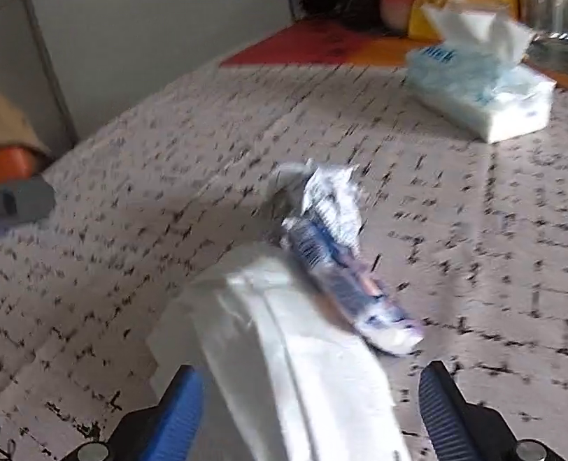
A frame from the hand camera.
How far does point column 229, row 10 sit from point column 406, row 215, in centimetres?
102.3 centimeters
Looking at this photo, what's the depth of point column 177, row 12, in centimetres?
115.2 centimeters
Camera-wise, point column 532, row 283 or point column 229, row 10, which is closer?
point column 532, row 283
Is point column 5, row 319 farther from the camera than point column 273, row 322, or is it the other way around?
point column 5, row 319
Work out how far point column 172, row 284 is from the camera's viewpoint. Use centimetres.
27.5 centimeters
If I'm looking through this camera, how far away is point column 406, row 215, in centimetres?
29.3 centimeters
